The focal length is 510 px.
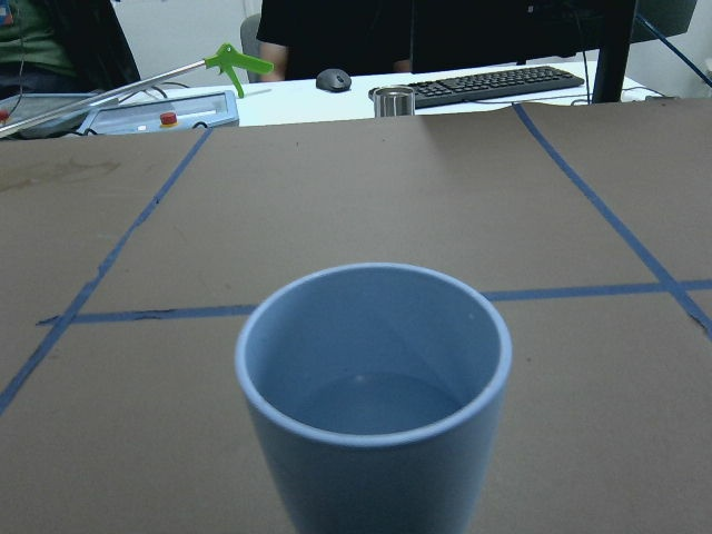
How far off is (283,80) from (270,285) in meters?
1.20

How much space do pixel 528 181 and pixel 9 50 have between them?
1.54 metres

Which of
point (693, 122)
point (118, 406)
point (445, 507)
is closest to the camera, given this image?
point (445, 507)

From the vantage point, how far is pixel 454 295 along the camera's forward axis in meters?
0.17

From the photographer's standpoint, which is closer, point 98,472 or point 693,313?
point 98,472

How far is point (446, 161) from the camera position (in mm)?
535

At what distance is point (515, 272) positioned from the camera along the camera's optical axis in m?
0.36

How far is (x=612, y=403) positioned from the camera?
256 millimetres

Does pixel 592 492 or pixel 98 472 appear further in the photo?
pixel 98 472

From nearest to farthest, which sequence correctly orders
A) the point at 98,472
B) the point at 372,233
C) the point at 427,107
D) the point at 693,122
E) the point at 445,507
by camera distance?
the point at 445,507
the point at 98,472
the point at 372,233
the point at 693,122
the point at 427,107

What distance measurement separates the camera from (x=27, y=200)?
1.692ft

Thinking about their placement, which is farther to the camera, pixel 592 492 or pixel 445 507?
pixel 592 492

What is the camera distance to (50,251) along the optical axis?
424 millimetres

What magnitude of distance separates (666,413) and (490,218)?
0.21m

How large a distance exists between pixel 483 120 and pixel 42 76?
136.7 cm

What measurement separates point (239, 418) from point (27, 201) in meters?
0.40

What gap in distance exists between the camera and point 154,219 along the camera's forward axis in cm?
46.3

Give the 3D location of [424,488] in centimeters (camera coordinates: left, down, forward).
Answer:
(-1.7, 5.6, 12.9)

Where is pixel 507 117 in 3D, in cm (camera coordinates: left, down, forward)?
(-18.9, -18.6, 64.6)

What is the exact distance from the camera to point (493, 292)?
13.41 inches

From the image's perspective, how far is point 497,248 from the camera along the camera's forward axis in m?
0.39

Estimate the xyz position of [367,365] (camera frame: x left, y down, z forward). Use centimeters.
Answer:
(-0.4, 3.9, 20.1)

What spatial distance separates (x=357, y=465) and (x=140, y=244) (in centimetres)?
35.9
